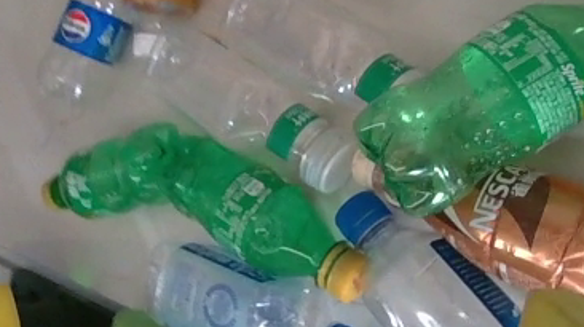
Measured directly from the gripper's fingertips, is the crushed green bottle near (192, 192) more than 20 cm away? Answer yes or no.

yes

Would 20 cm of travel straight ahead put the fingertips further forward than the brown-orange labelled bottle near (559, 246)? Answer yes or no.

yes

I need the brown-orange labelled bottle near (559, 246) lined up with the gripper without moving the gripper. Should I move it left or right, as it appears in the image?

left

